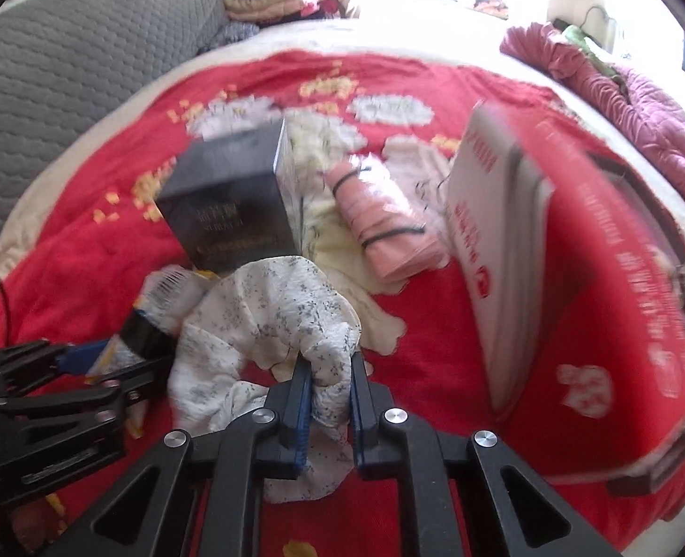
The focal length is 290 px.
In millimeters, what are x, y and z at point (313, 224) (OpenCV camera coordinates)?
(-20, -37, 195)

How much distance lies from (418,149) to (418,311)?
158 mm

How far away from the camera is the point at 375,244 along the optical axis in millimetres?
155

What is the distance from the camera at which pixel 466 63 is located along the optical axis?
0.515 meters

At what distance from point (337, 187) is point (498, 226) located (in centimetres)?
10.4

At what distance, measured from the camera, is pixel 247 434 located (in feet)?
0.218

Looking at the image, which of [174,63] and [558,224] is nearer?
[558,224]

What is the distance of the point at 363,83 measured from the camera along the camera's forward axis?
37.1cm

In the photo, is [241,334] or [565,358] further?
[241,334]

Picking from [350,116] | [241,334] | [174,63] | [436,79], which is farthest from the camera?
[174,63]

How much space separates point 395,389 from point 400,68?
20.50 inches

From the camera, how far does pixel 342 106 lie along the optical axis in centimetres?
31.8

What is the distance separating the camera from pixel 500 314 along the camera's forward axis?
117 millimetres

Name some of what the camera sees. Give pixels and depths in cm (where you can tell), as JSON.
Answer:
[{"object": "white floral cloth", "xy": [273, 311], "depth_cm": 12.1}, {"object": "pink rolled cloth", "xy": [385, 217], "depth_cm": 16.0}, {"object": "grey quilted headboard", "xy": [57, 81]}]

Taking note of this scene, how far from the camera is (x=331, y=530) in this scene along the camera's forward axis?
87 mm

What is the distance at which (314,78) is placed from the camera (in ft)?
1.257

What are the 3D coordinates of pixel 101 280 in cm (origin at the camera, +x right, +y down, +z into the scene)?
(-18.8, 0.1, 16.8)

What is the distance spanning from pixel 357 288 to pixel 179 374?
104 millimetres
